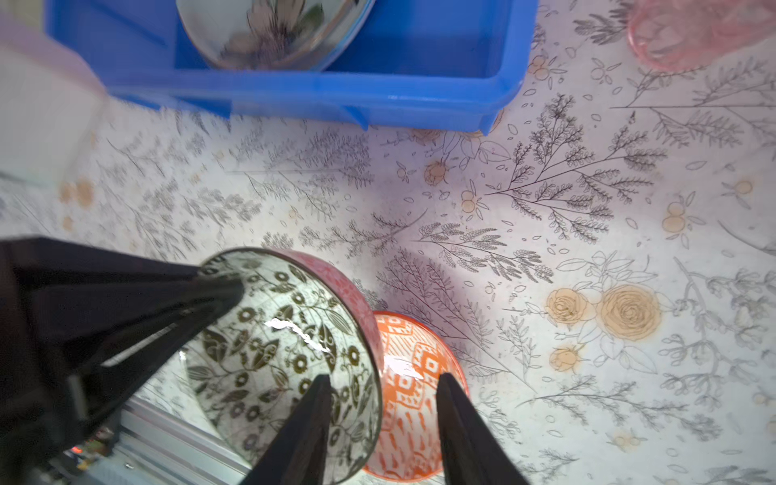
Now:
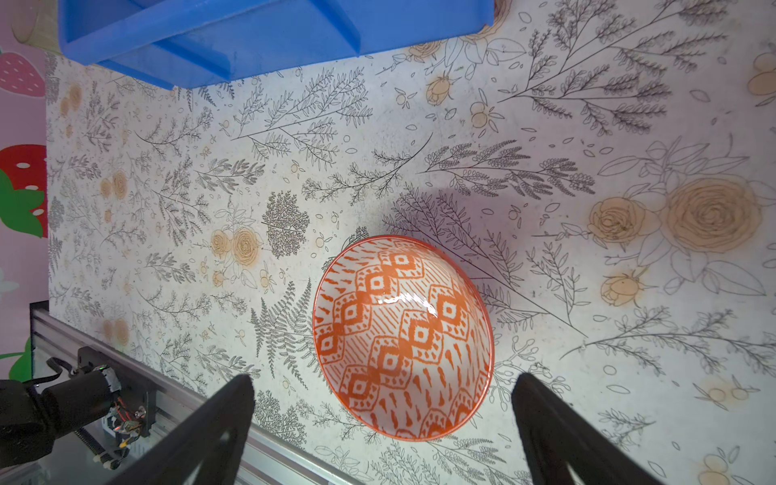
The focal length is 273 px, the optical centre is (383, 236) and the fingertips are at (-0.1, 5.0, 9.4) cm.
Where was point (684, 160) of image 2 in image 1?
[616, 269]
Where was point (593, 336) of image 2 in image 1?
[541, 392]
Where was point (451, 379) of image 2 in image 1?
[430, 425]
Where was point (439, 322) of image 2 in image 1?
[422, 373]
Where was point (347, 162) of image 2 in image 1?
[346, 219]
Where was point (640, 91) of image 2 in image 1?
[592, 211]
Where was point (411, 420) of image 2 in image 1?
[397, 462]
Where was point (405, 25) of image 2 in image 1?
[413, 120]
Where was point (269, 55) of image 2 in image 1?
[274, 109]
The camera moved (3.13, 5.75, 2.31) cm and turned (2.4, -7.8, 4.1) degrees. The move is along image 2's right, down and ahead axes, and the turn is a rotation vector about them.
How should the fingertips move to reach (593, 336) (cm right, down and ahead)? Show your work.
Same point in image 1: (541, 392)
Lens distortion: small, but non-square pixels can throw off triangulation
Estimated depth: about 17.3 cm
Right of the camera: about 13.4 cm
Down from the camera: about 5.9 cm
Offset = (right, down, depth) - fingertips = (13.4, 5.9, 17.3) - (-0.1, 5.0, 9.4) = (13.5, 0.9, 7.9) cm
Would the fingertips close on that exact spot? no
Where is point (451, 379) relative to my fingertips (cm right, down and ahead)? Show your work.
Same point in image 1: (430, 425)
Lens distortion: small, but non-square pixels can throw off triangulation
Estimated depth: about 18.0 cm
Right of the camera: about 4.5 cm
Down from the camera: about 8.9 cm
Offset = (right, down, depth) - fingertips = (4.5, 8.9, 18.0) - (-0.1, 5.0, 9.4) = (4.6, 3.9, 8.6) cm
Would the fingertips close on that exact spot? no
